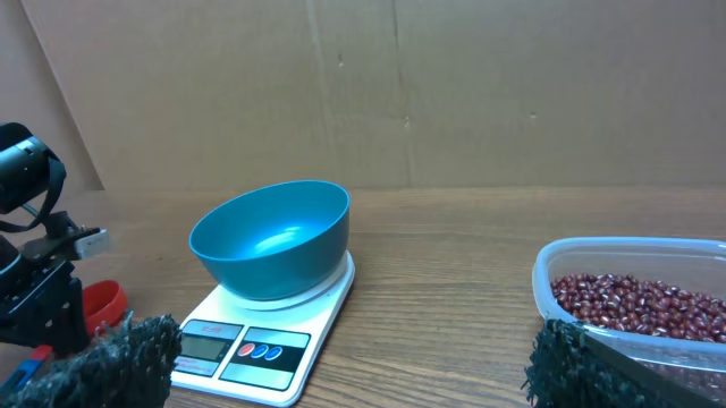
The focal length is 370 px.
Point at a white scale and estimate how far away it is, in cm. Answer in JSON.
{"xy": [253, 340], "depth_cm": 33.9}
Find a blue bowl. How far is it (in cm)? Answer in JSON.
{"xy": [268, 243], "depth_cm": 45.5}
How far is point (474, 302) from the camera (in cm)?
36.9
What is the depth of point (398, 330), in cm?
35.0
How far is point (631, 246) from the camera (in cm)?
29.7
